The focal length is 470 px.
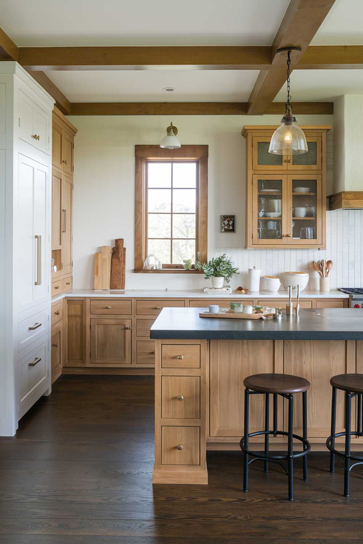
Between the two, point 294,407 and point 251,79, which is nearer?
point 294,407

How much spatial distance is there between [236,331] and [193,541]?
1.12m

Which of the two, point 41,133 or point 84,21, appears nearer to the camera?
point 84,21

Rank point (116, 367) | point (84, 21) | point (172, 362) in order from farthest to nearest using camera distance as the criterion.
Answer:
point (116, 367) > point (84, 21) > point (172, 362)

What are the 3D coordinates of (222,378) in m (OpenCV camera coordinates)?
(0.27, 0.70, 3.09)

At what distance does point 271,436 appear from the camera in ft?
10.3

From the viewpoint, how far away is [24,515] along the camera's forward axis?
8.09ft

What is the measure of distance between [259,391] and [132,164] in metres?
3.68

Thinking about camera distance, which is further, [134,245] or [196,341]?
[134,245]

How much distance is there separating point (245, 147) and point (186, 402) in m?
3.60

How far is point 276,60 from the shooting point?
3723mm

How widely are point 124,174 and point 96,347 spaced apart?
206 centimetres

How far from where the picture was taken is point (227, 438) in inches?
123

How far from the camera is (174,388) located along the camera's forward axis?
2.86 meters

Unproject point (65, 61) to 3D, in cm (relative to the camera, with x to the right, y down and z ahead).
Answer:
(-95, -172, 385)

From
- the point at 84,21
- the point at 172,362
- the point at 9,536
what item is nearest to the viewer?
the point at 9,536

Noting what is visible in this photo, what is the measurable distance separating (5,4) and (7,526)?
3.26 meters

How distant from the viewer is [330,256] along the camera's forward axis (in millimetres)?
5582

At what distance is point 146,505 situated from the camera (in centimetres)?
257

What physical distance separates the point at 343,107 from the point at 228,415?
3712mm

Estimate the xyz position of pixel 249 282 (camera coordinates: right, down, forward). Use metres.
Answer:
(0.79, 0.12, 5.47)

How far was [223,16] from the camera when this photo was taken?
11.1ft

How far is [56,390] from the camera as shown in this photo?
182 inches
